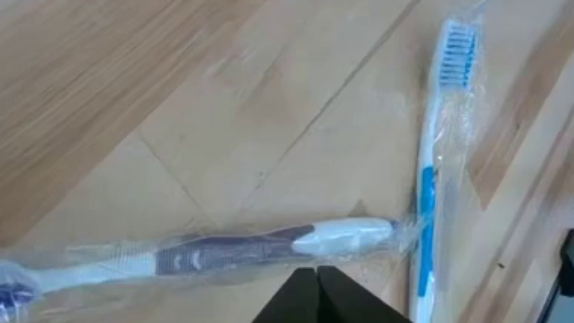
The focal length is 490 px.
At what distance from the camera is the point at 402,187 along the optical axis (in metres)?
0.22

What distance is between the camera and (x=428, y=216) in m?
0.23

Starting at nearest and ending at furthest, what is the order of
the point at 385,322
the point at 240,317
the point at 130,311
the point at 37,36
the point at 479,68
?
1. the point at 385,322
2. the point at 37,36
3. the point at 130,311
4. the point at 240,317
5. the point at 479,68

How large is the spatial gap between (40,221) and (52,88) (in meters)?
0.03

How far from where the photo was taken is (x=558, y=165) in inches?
14.07

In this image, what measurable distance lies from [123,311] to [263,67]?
8.7 cm

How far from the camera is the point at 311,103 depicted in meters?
0.18

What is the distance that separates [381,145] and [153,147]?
106mm

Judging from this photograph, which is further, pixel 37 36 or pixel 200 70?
pixel 200 70

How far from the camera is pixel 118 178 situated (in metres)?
0.13

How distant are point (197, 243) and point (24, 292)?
0.05 meters

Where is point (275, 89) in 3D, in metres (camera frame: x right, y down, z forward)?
(-0.004, -0.024, 0.166)

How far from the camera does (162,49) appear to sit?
0.14 meters

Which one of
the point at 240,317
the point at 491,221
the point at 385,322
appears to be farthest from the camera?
the point at 491,221

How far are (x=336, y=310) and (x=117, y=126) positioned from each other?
79 millimetres

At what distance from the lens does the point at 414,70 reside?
0.724ft

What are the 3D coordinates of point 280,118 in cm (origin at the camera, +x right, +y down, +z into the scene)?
(-0.2, -1.4, 16.9)

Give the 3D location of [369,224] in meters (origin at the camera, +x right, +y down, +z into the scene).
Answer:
(0.033, 0.025, 0.196)

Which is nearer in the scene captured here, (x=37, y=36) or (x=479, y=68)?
(x=37, y=36)

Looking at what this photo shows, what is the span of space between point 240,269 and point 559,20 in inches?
11.32

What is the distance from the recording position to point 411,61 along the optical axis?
21.8cm

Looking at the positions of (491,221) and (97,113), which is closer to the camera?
(97,113)

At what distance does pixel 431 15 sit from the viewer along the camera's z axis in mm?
226
